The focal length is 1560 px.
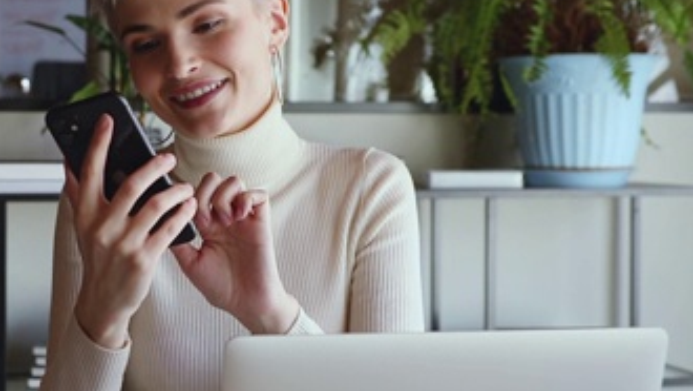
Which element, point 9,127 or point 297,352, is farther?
point 9,127

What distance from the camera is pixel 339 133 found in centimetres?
387

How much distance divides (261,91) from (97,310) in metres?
0.50

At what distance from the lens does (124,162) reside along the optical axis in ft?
5.46

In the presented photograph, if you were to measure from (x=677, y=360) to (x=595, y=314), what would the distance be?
25cm

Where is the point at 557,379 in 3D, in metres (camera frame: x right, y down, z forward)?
(0.17, 0.14, 1.24)

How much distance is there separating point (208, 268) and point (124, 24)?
0.36 meters

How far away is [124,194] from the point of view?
5.32 feet

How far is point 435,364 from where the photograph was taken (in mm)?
1211

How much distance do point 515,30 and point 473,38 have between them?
133 millimetres

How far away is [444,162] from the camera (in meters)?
3.94

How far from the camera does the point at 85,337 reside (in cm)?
173

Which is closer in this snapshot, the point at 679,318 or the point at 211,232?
the point at 211,232

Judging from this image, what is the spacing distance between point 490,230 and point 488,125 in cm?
29

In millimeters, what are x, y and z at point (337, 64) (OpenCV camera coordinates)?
(-24, -327, 3892)

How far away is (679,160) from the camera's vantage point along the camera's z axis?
4.09 metres

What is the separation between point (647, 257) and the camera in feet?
13.4

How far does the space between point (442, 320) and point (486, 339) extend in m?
2.73

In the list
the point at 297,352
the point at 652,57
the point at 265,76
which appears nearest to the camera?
the point at 297,352

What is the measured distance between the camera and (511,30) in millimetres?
3702

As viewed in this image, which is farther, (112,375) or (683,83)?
(683,83)

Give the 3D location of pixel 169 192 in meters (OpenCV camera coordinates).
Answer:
(-0.19, 0.00, 1.63)

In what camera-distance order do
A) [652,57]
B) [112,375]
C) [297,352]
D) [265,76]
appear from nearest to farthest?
1. [297,352]
2. [112,375]
3. [265,76]
4. [652,57]
